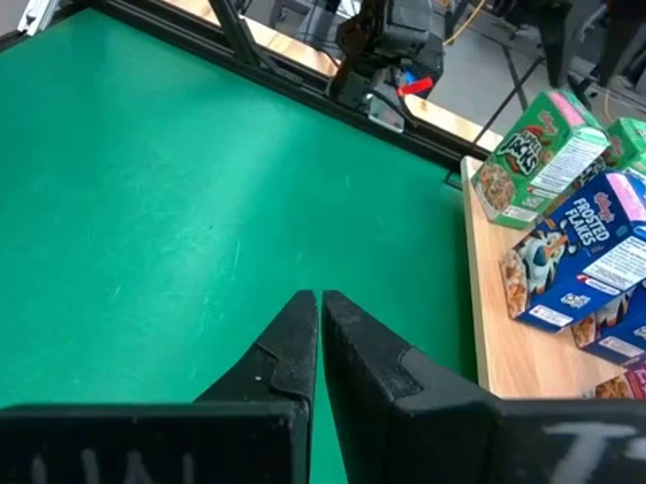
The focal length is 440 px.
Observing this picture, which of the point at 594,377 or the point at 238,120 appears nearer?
the point at 594,377

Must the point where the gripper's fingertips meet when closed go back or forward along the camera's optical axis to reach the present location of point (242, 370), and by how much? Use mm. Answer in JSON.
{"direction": "back", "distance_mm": 44}

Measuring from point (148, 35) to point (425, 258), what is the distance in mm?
449

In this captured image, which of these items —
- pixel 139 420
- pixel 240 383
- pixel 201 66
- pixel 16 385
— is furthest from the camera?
pixel 201 66

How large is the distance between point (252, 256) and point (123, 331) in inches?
4.99

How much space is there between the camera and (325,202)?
1.525ft

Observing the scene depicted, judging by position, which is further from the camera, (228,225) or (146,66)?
(146,66)

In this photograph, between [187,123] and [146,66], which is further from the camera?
[146,66]

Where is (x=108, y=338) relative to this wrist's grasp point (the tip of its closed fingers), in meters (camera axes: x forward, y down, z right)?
(0.172, 0.047, -0.145)

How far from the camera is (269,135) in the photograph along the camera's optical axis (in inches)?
19.90

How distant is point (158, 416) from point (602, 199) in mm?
380

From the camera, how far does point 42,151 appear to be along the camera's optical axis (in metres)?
0.362

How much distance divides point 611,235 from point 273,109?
0.382 metres

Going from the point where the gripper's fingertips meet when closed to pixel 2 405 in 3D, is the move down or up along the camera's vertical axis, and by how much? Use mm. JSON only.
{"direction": "down", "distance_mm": 75}

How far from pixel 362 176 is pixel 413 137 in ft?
0.420

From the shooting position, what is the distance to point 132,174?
385 mm

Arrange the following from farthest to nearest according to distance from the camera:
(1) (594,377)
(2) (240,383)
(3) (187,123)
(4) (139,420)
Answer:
(3) (187,123), (1) (594,377), (2) (240,383), (4) (139,420)

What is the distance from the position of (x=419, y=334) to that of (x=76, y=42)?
0.497m

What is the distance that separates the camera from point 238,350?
1.033 feet

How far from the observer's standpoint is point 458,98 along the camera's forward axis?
2.960m

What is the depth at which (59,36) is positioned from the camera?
0.481 m

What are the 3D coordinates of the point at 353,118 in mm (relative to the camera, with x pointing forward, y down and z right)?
(584, -163, 39)

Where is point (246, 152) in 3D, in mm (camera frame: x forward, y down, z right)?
(470, -97, -83)

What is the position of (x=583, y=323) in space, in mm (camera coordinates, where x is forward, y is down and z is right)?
(392, 69, 221)

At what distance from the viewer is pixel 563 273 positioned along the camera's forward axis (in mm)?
350

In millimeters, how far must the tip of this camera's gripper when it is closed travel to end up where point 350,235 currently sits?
338

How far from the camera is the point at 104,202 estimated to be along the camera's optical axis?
353 millimetres
